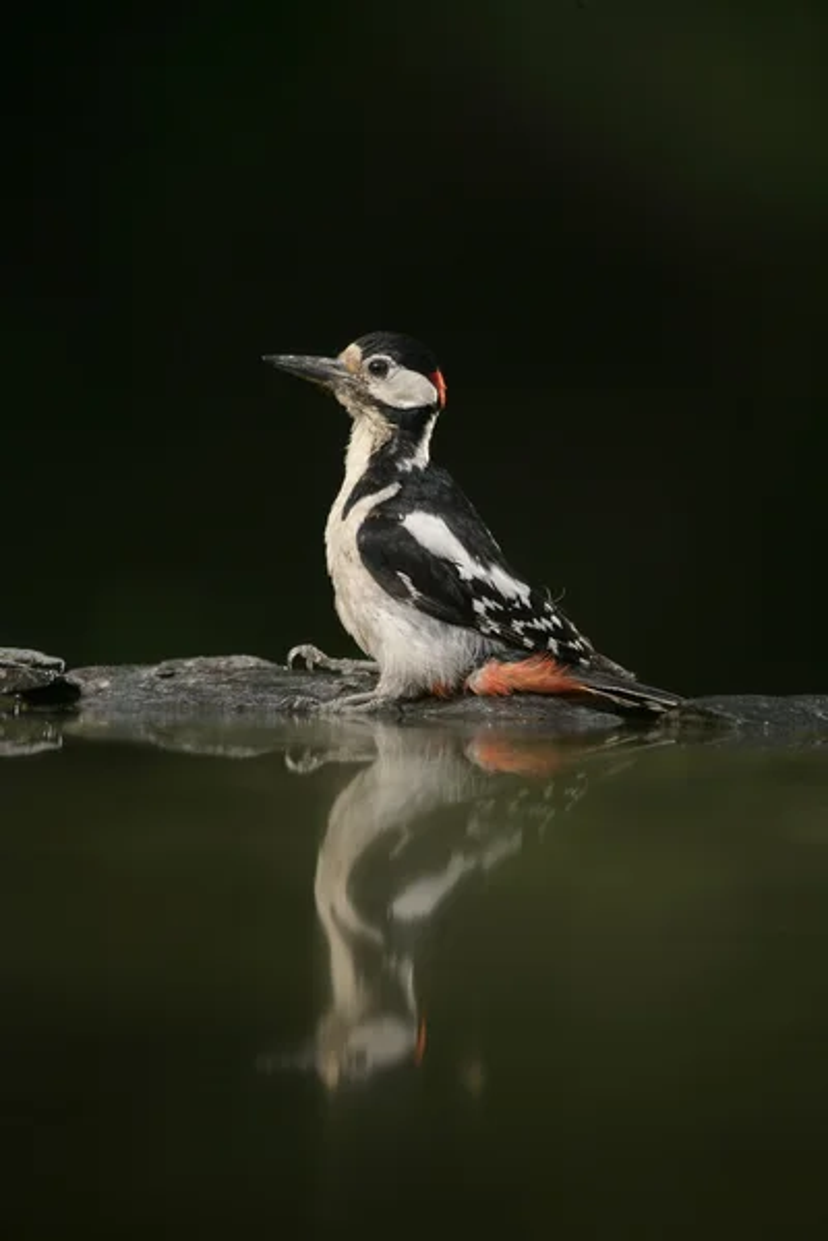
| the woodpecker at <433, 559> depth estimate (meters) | 0.878 |
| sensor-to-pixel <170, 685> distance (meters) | 0.895 |
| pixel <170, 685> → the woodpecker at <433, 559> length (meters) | 0.109 |
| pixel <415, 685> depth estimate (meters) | 0.884 |
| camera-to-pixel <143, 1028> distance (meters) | 0.537 |
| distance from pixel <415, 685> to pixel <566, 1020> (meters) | 0.346 |
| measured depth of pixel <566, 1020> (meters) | 0.545 |
